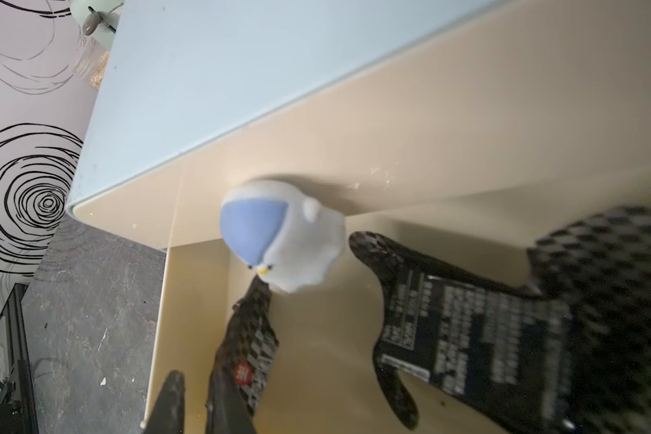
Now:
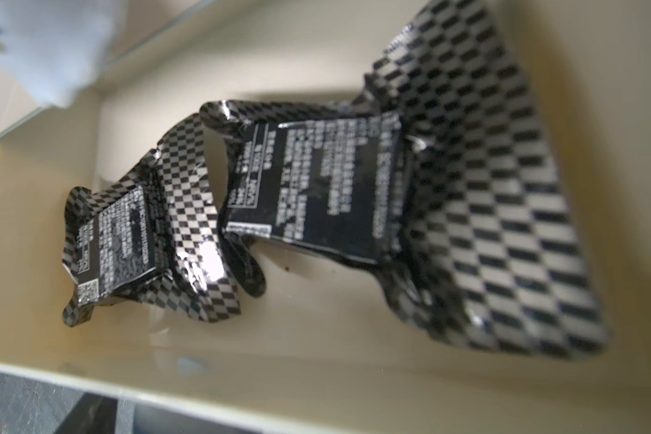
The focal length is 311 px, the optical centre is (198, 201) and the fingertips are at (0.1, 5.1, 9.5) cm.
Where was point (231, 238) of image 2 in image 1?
[384, 367]
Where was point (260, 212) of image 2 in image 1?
[417, 355]
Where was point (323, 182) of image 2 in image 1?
[485, 347]
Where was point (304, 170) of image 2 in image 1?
[464, 330]
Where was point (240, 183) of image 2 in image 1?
[394, 321]
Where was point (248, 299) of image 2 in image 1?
[400, 426]
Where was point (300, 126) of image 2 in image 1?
[459, 285]
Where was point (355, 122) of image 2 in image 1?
[519, 300]
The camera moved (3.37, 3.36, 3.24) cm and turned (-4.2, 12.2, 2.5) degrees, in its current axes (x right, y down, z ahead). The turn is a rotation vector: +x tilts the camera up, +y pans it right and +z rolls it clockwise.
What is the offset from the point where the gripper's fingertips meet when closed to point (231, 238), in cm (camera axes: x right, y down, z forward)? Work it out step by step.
In image 1: (384, 367)
Lens distortion: small, but non-square pixels can throw off triangulation
Estimated depth ≈ 9.1 cm
Right of the camera = (x - centre x) * depth / focal length = (231 - 198) * 9.1 / 311 = 1.0 cm
Down from the camera = (y - centre y) * depth / focal length = (238 - 201) * 9.1 / 311 = 1.1 cm
From the fingertips = (right, down, depth) - fingertips = (1.0, 1.1, 9.1) - (0.1, 5.1, 9.5) = (0.9, -4.0, -0.4) cm
Between the fingers? no
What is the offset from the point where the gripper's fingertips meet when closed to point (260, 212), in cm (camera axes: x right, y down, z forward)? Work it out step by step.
In image 1: (417, 355)
Lens distortion: small, but non-square pixels can throw off triangulation
Estimated depth ≈ 8.5 cm
Right of the camera = (x - centre x) * depth / focal length = (260 - 198) * 8.5 / 311 = 1.7 cm
Down from the camera = (y - centre y) * depth / focal length = (212 - 201) * 8.5 / 311 = 0.3 cm
From the fingertips = (right, down, depth) - fingertips = (1.7, 0.3, 8.5) - (0.1, 5.1, 9.5) = (1.6, -4.8, -1.0) cm
Between the fingers? no
